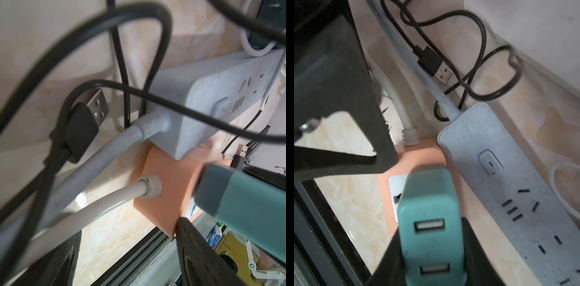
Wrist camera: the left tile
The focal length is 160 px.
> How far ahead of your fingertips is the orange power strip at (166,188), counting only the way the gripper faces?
11 millimeters
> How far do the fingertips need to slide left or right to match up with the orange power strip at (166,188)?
right: 24 millimeters
